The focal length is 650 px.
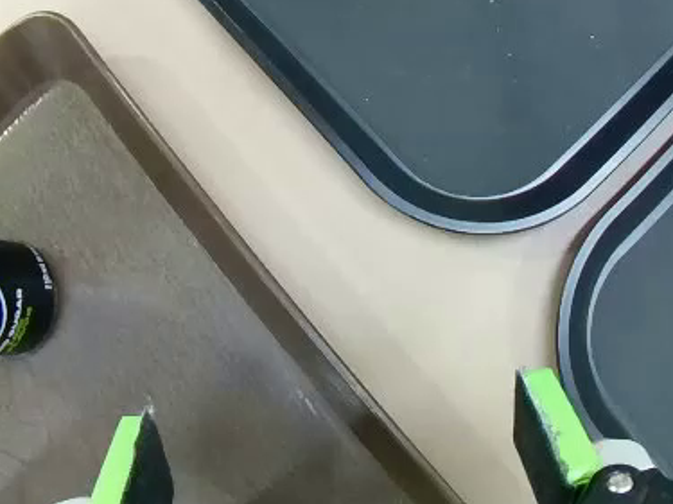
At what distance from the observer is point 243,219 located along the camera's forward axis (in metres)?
0.252

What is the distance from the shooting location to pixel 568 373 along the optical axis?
23.0 centimetres

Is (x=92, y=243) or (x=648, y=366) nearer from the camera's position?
(x=648, y=366)

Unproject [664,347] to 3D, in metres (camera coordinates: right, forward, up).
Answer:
(0.127, 0.228, -0.038)

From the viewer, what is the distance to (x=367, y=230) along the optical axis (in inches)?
9.68

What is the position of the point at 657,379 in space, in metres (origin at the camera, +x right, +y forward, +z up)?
(0.124, 0.228, -0.051)

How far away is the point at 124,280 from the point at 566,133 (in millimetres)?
184

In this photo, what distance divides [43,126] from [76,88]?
0.073ft

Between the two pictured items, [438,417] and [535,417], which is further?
[438,417]

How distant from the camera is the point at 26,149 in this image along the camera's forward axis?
0.863 feet

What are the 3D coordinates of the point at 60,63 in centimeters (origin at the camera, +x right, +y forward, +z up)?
(-12.1, 25.9, 8.2)

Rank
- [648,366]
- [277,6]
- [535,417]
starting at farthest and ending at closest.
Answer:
[277,6] > [648,366] > [535,417]

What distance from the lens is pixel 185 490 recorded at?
0.808ft

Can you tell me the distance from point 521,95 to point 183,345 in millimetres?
163

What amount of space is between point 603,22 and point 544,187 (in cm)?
7.4

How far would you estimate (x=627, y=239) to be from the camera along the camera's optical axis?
9.13 inches

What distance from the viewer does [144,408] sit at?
250 millimetres

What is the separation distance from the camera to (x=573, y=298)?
0.232 meters

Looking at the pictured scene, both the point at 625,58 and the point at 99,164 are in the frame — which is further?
the point at 99,164

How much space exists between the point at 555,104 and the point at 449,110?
4.2 centimetres

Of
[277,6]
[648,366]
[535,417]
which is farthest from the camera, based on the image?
[277,6]

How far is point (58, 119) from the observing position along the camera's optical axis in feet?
0.860

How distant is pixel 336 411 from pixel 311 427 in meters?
0.012
